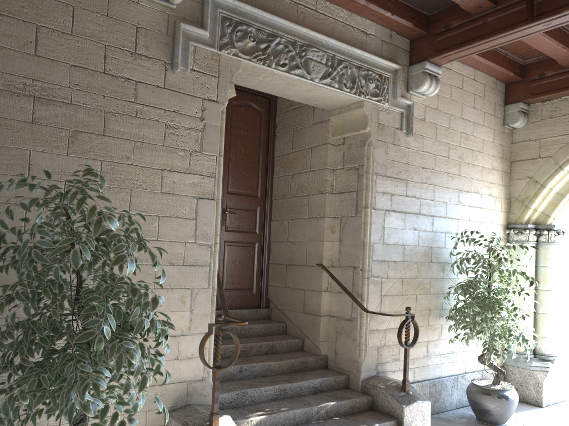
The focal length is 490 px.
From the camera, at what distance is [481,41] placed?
357 centimetres

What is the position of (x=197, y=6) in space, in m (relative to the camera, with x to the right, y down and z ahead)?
(-0.52, -1.37, 2.94)

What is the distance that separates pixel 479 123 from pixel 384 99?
1.37 m

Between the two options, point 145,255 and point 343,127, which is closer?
point 145,255

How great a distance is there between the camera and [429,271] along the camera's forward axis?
4.25 m

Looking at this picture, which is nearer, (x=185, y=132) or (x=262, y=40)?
(x=185, y=132)

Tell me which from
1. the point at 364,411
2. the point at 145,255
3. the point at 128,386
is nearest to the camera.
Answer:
the point at 128,386

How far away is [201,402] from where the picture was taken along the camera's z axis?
9.68 ft

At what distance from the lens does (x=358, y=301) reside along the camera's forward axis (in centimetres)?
376

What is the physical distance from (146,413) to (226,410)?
578 mm

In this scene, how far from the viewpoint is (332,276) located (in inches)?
153

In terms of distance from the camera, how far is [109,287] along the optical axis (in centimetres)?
190

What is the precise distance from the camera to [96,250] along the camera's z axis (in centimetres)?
196

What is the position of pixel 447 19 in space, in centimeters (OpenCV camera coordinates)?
(126, -168, 382)

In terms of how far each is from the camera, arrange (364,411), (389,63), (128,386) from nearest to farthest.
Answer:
1. (128,386)
2. (364,411)
3. (389,63)

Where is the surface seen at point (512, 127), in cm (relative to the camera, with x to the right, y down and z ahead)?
(232, -111, 500)

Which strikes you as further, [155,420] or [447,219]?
[447,219]

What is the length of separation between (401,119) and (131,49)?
2.24m

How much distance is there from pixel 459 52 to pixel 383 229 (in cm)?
148

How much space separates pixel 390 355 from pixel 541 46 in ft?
9.35

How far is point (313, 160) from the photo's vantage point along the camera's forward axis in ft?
13.9

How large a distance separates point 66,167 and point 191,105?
2.67 ft

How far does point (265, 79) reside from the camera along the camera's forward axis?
343 centimetres
